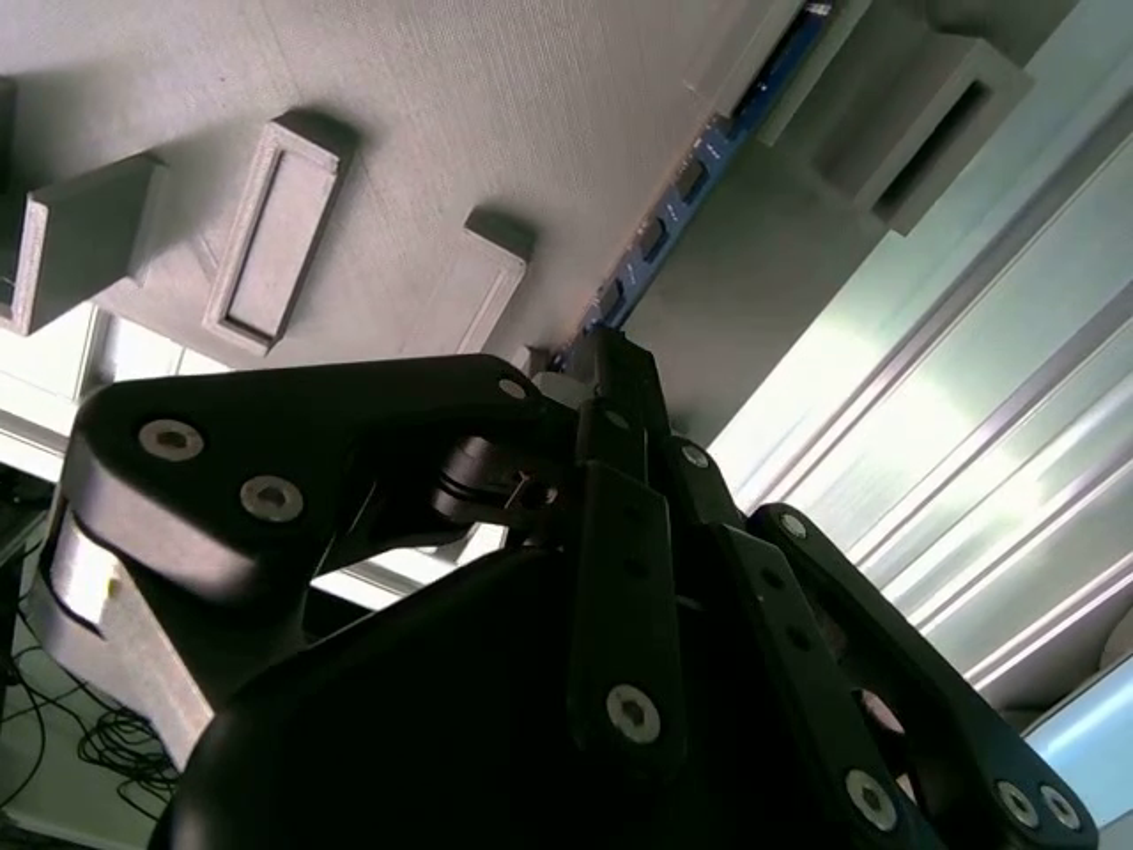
For this image, determine the depth of the grey holder block near [305, 151]. [cm] Roughly is fine.

15 centimeters

How long is the grey holder block near [305, 151] in reality (cm)? Roughly is fine.

6 centimeters

